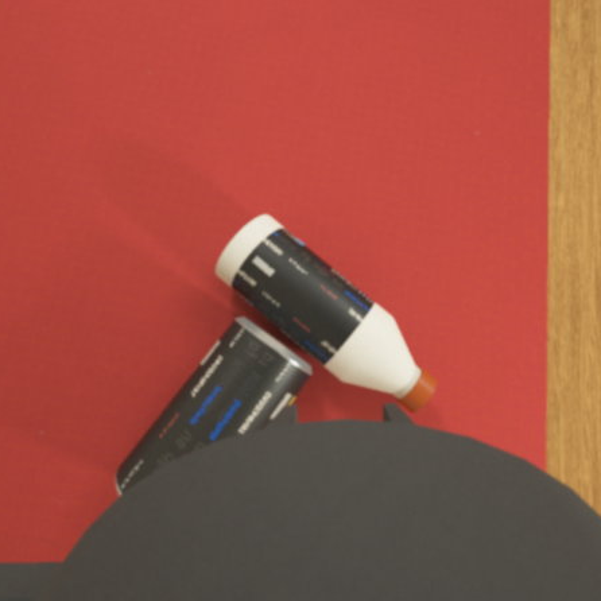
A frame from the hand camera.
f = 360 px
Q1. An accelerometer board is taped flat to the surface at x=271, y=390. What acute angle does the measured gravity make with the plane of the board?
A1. About 59 deg.

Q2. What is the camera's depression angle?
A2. About 81 deg.

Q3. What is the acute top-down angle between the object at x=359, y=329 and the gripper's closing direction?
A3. About 40 deg.

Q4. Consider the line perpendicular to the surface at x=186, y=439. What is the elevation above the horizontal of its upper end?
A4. About 79 deg.

